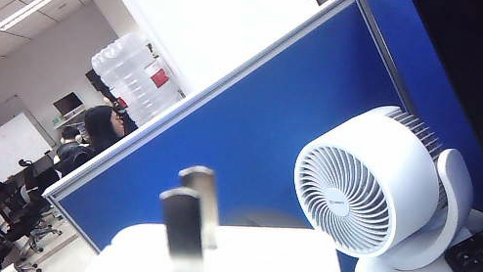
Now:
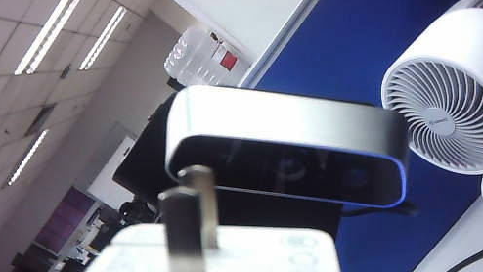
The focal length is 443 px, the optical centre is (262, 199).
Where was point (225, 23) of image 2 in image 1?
[166, 41]
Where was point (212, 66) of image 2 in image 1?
[142, 77]
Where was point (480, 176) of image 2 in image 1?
[357, 259]
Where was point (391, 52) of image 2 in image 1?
[313, 129]
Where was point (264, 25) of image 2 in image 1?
[204, 59]
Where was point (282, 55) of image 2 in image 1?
[218, 97]
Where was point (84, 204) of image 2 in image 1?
out of view
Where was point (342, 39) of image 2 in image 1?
[276, 103]
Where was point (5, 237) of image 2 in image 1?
out of view
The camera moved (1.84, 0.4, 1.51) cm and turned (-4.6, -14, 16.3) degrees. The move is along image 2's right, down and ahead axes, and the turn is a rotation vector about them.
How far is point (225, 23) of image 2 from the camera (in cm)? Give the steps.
In image 1: (166, 41)
Lens distortion: small
With the camera's turn undone = (166, 41) rotated by (4.6, 14, -16.3) degrees = (228, 25)
Disparity in x = 228 − 225 = 3 px, too small to triangulate
Depth ≈ 157.7 cm
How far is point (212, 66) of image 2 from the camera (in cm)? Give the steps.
In image 1: (142, 77)
Lens distortion: small
With the camera's turn undone = (142, 77) rotated by (4.6, 14, -16.3) degrees = (217, 68)
Disparity in x = 217 − 212 = 5 px, too small to triangulate
Depth ≈ 177.9 cm
